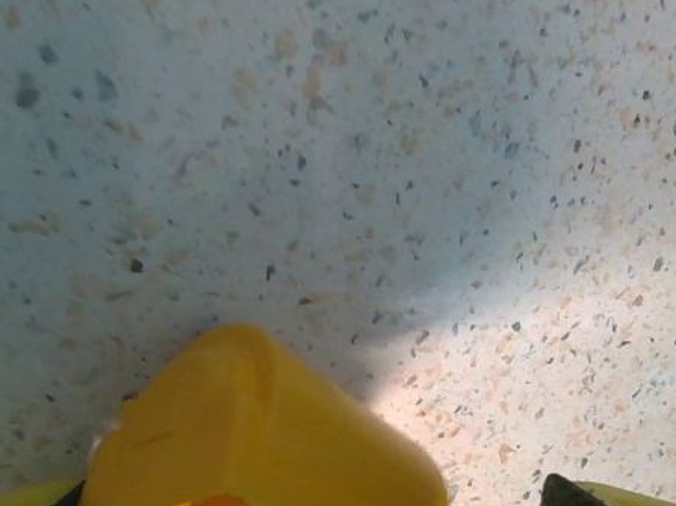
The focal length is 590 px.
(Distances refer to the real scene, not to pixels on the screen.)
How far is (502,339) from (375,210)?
47mm

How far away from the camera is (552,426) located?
0.149m

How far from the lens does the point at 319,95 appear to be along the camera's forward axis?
0.094 metres

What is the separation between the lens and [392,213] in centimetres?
10.7

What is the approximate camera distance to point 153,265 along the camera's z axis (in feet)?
0.292

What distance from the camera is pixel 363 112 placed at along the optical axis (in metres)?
0.099

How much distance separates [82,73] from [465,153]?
0.218 ft

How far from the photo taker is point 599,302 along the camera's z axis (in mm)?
143

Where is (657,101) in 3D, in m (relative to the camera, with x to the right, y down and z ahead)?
(0.069, -0.033, 0.132)

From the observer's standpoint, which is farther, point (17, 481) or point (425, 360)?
point (425, 360)

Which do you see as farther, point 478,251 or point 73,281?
point 478,251

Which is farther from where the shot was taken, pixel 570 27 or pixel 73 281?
pixel 570 27

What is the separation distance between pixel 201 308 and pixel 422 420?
5.8 centimetres

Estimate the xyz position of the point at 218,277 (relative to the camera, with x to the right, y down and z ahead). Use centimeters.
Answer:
(-1.9, 0.4, 9.4)

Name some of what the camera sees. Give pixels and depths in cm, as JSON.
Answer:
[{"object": "tilted orange lego", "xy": [265, 478], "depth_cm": 6.7}]

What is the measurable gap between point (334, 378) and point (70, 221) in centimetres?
5.5

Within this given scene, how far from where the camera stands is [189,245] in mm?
91

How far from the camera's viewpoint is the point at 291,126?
0.093m
